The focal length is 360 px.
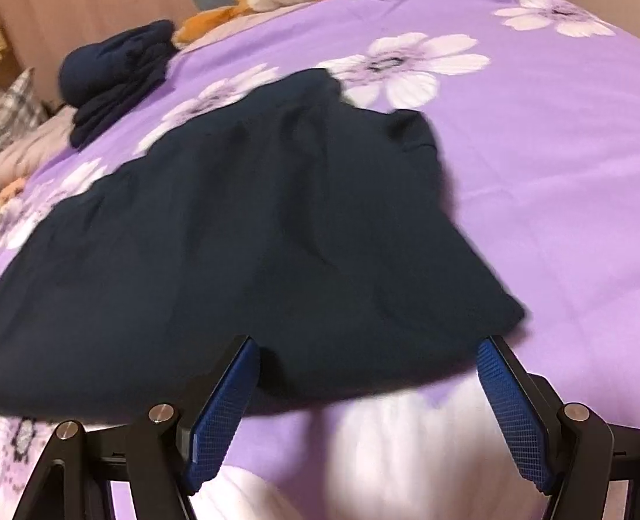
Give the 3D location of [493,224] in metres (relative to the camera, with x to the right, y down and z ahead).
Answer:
(0.090, -0.018, 0.172)

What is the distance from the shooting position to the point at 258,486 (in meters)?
0.13

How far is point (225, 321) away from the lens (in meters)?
0.14

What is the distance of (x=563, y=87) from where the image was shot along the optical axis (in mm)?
234

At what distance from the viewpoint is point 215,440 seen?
0.262ft

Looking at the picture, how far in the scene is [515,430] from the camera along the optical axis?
7.6 cm

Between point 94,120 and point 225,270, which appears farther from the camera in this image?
point 94,120

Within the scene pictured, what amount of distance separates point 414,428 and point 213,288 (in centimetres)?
10.0

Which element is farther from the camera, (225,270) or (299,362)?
(225,270)

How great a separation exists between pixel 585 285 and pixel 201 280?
0.17 m

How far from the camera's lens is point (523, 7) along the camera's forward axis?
41.2 centimetres

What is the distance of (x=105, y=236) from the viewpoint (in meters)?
0.26

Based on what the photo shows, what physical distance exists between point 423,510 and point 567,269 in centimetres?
12.2

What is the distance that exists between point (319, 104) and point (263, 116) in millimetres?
67

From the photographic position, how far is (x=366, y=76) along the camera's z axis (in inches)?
14.51

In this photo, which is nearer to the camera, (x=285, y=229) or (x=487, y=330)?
(x=487, y=330)

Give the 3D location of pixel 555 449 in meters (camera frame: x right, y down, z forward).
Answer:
(0.049, 0.042, 0.058)

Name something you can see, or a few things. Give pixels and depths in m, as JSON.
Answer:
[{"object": "large dark navy garment", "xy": [233, 242], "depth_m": 0.167}, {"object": "purple flowered bedspread", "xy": [577, 173], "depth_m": 0.170}]
